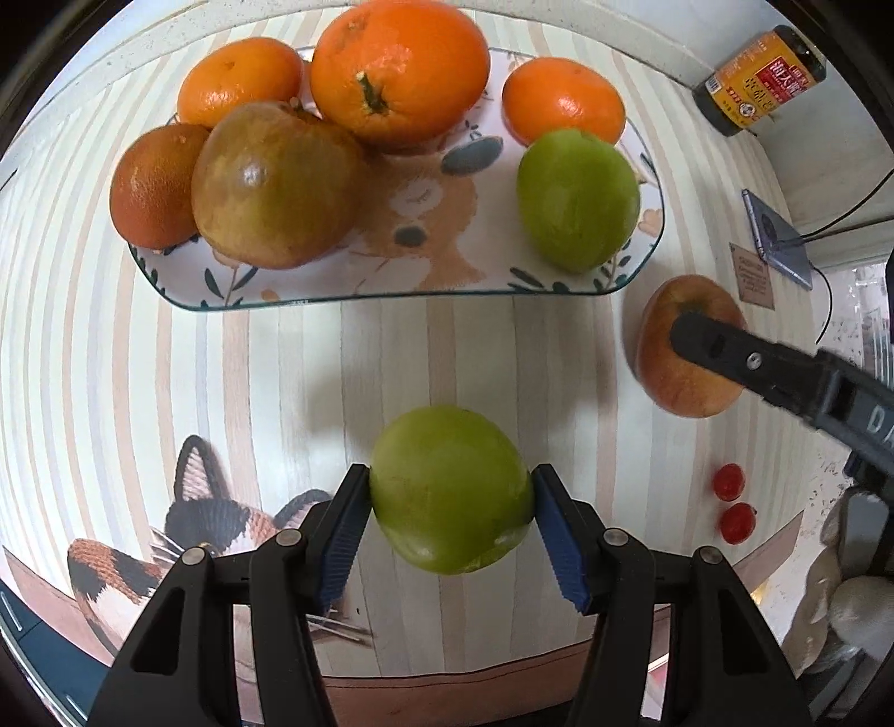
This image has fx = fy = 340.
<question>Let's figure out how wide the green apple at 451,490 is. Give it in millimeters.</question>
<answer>Looks like 49mm.</answer>
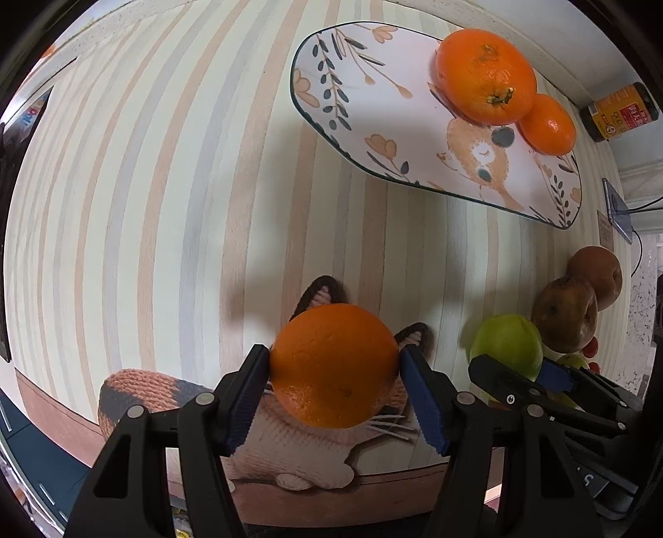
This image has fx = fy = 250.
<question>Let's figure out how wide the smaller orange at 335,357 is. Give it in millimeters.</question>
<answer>Looks like 59mm.</answer>
